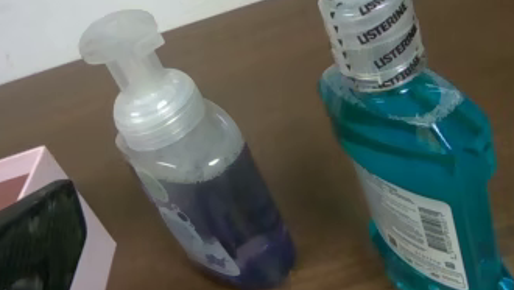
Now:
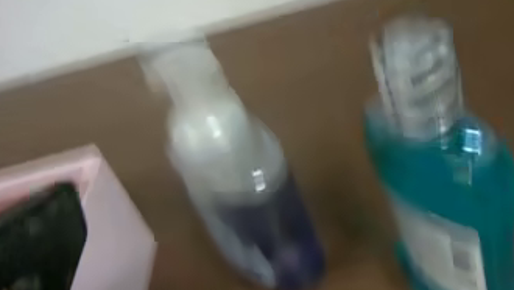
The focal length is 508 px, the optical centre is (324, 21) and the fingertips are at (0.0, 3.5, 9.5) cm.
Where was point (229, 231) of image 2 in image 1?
[186, 225]
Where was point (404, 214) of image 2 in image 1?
[369, 189]
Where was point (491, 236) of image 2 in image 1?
[463, 204]
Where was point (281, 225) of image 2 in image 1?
[242, 216]
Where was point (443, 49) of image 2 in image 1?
out of view
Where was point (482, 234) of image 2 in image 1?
[453, 203]
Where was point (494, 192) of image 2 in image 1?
[463, 155]
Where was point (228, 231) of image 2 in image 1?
[185, 225]
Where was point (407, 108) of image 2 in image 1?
[363, 70]
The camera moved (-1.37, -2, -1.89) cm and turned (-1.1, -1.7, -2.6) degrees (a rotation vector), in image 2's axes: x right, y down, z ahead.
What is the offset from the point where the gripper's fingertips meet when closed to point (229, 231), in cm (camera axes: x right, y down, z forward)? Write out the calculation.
Match in image 1: (186, 225)
Lens distortion: small
With the camera's turn undone = (186, 225) rotated by (1.1, 1.7, 2.6) degrees = (194, 206)
Disparity in x = 194 − 229 = -35 px
Pixels from centre = 194 − 324 = -130 px
Depth = (focal length × move right − pixels from centre × move ahead) ÷ disparity = (508 × (-1.37) − (-130) × (-1.89)) ÷ (-35) = (-695.96 − 245.7) ÷ (-35) = -941.66 ÷ (-35) = 26.9 cm
Right of the camera = (x − centre x) × depth ÷ focal length = (229 − 324) × 26.9 ÷ 508 = -5.0 cm
Down from the camera = (y − centre y) × depth ÷ focal length = (231 − 21) × 26.9 ÷ 508 = 11.1 cm
Offset = (right, down, depth) − fingertips = (-5.0, 11.1, 26.9) − (0.0, 3.5, 9.5) = (-5.0, 7.6, 17.4) cm
Between the fingers? no
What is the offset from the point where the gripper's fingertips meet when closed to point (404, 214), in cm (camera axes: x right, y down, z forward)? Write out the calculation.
Match in image 1: (369, 189)
Lens distortion: small
With the camera's turn undone = (369, 189) rotated by (1.1, 1.7, 2.6) degrees = (376, 181)
Disparity in y = 181 − 214 = -33 px
Pixels from centre = 181 − 21 = 160 px
Depth = (focal length × move down − pixels from centre × move ahead) ÷ disparity = (508 × (-2) − 160 × (-1.89)) ÷ (-33) = (-1016 − (-302.4)) ÷ (-33) = -713.6 ÷ (-33) = 21.6 cm
Right of the camera = (x − centre x) × depth ÷ focal length = (404 − 324) × 21.6 ÷ 508 = 3.4 cm
Down from the camera = (y − centre y) × depth ÷ focal length = (214 − 21) × 21.6 ÷ 508 = 8.2 cm
Offset = (right, down, depth) − fingertips = (3.4, 8.2, 21.6) − (0.0, 3.5, 9.5) = (3.4, 4.7, 12.1) cm
Between the fingers? no
